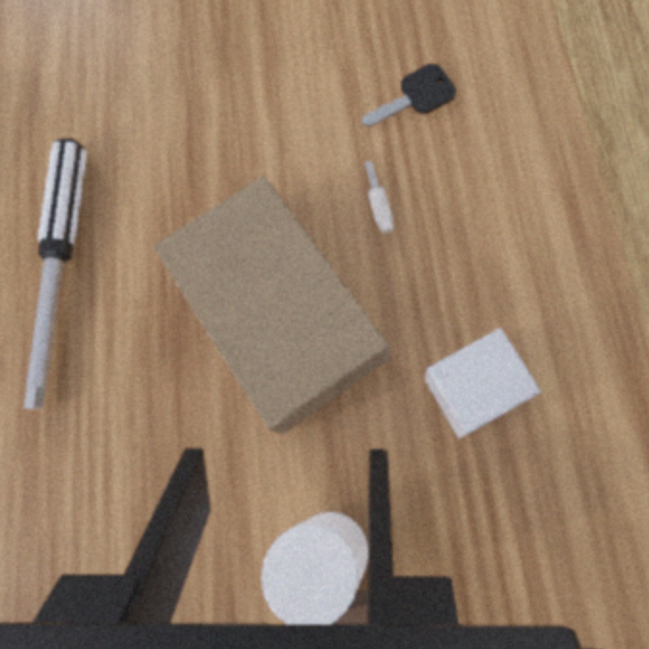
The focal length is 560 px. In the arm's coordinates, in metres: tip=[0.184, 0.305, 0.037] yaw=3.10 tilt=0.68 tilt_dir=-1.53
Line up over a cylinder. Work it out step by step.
Cylinder: at (314, 569)
Spot straight below the gripper: (337, 474)
Offset right in the picture ≈ -0.001 m
Offset up in the picture ≈ -0.032 m
Picture right, in the arm's axes = (cos(yaw), sin(yaw)) = (cos(3.10), sin(3.10)) = (-0.999, 0.042)
Picture up, in the arm's axes = (-sin(yaw), cos(yaw)) = (-0.042, -0.999)
Move = offset right × picture right + offset up × picture up = -0.001 × (-0.999, 0.042) + (-0.032) × (-0.042, -0.999) = (0.002, 0.032) m
New position = tip + move = (0.184, 0.305) + (0.002, 0.032) = (0.186, 0.337) m
Length of the move = √(0.002² + 0.032²) = 0.032 m
Lined up before the move (within 0.02 m)? 0.032 ≥ 0.02, so no
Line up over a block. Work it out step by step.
Block: at (480, 382)
Spot straight below the gripper: (337, 474)
Offset right in the picture ≈ 0.063 m
Offset up in the picture ≈ 0.038 m
Picture right, in the arm's axes = (cos(yaw), sin(yaw)) = (cos(3.10), sin(3.10)) = (-0.999, 0.042)
Picture up, in the arm's axes = (-sin(yaw), cos(yaw)) = (-0.042, -0.999)
Move = offset right × picture right + offset up × picture up = 0.063 × (-0.999, 0.042) + 0.038 × (-0.042, -0.999) = (-0.065, -0.035) m
New position = tip + move = (0.184, 0.305) + (-0.065, -0.035) = (0.119, 0.270) m
Length of the move = √((-0.065)² + (-0.035)²) = 0.074 m
Lined up before the move (within 0.02 m)? 0.074 ≥ 0.02, so no
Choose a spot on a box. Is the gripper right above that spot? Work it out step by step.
Box: at (272, 305)
Spot straight below the gripper: (337, 474)
Offset right in the picture ≈ -0.027 m
Offset up in the picture ≈ 0.073 m
Picture right, in the arm's axes = (cos(yaw), sin(yaw)) = (cos(3.10), sin(3.10)) = (-0.999, 0.042)
Picture up, in the arm's axes = (-sin(yaw), cos(yaw)) = (-0.042, -0.999)
Move = offset right × picture right + offset up × picture up = -0.027 × (-0.999, 0.042) + 0.073 × (-0.042, -0.999) = (0.024, -0.074) m
New position = tip + move = (0.184, 0.305) + (0.024, -0.074) = (0.208, 0.231) m
Length of the move = √(0.024² + (-0.074)²) = 0.078 m
Lined up (within 0.02 m)? 0.078 ≥ 0.02, so no
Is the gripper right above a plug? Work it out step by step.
Plug: at (378, 203)
Spot straight below the gripper: (337, 474)
Offset right in the picture ≈ 0.019 m
Offset up in the picture ≈ 0.133 m
Picture right, in the arm's axes = (cos(yaw), sin(yaw)) = (cos(3.10), sin(3.10)) = (-0.999, 0.042)
Picture up, in the arm's axes = (-sin(yaw), cos(yaw)) = (-0.042, -0.999)
Move = offset right × picture right + offset up × picture up = 0.019 × (-0.999, 0.042) + 0.133 × (-0.042, -0.999) = (-0.025, -0.132) m
New position = tip + move = (0.184, 0.305) + (-0.025, -0.132) = (0.159, 0.173) m
Length of the move = √((-0.025)² + (-0.132)²) = 0.134 m
Lined up (within 0.02 m)? 0.134 ≥ 0.02, so no
